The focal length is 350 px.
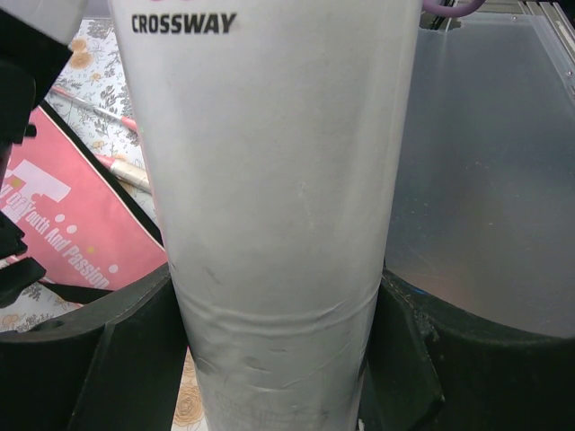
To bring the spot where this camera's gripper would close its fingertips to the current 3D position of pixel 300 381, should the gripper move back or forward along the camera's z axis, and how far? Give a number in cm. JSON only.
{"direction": "back", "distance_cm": 5.1}

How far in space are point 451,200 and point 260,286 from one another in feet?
1.60

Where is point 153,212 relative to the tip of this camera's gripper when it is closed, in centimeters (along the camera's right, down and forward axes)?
(-16.8, -2.7, 32.0)

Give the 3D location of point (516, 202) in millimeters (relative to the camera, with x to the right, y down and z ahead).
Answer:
(338, -23, 501)

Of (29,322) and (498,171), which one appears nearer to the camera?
(29,322)

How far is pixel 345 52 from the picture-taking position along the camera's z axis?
61 millimetres

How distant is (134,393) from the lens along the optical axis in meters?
0.09

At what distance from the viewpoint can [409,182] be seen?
510 millimetres

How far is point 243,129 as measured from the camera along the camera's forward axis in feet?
0.21

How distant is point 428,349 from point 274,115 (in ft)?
0.20

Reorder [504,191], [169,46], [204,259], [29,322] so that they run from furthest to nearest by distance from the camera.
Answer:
1. [504,191]
2. [29,322]
3. [204,259]
4. [169,46]

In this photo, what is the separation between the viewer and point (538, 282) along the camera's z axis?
446 millimetres

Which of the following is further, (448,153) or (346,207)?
(448,153)

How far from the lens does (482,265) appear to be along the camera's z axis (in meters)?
0.46

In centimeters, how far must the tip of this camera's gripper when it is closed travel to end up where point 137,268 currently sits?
31.4

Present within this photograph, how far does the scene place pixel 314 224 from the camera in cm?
7.6

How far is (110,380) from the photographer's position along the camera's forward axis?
0.07 m

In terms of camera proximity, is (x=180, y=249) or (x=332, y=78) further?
(x=180, y=249)

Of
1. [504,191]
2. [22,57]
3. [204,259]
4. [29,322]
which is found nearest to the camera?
[204,259]

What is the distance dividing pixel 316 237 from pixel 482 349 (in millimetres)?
37

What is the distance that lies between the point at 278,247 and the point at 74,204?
45.3 centimetres

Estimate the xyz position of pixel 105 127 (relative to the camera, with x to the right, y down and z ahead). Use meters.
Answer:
(-0.264, -0.137, 0.528)

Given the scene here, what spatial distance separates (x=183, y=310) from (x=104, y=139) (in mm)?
495

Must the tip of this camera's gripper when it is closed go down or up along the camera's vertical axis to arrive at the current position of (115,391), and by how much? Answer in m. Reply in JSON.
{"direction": "down", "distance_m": 0.020}

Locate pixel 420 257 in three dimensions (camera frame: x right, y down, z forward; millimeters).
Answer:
(183, 50, 457)

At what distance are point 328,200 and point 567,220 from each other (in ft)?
1.87

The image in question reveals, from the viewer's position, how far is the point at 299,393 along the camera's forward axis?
0.10 meters
